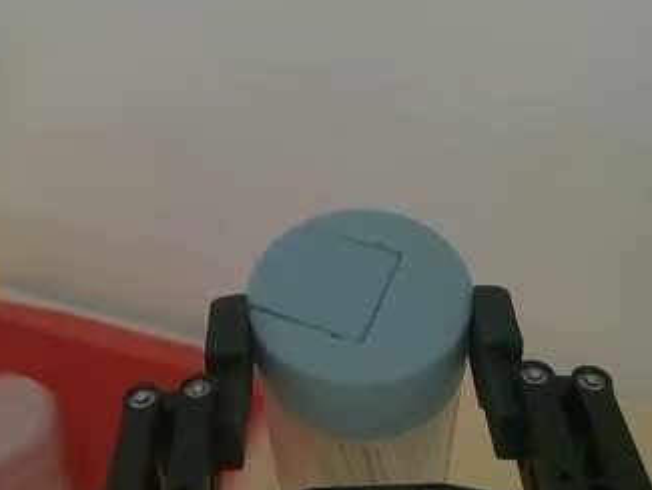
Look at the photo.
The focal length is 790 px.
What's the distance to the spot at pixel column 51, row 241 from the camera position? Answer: 0.498 meters
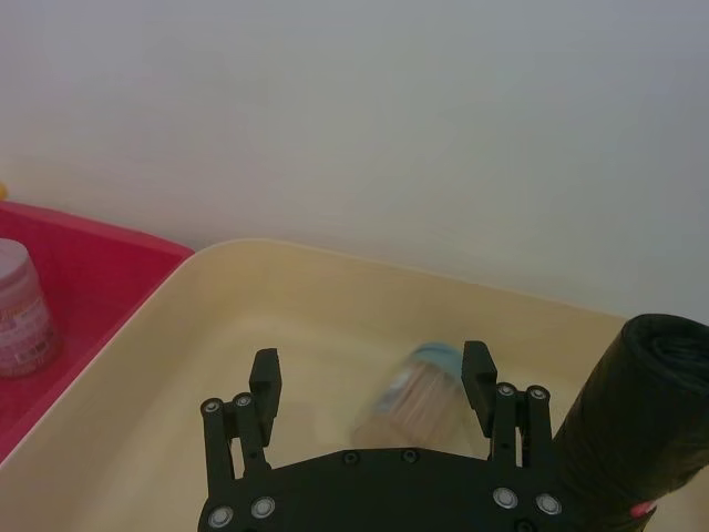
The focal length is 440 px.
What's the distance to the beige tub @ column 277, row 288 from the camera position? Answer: 0.336 meters
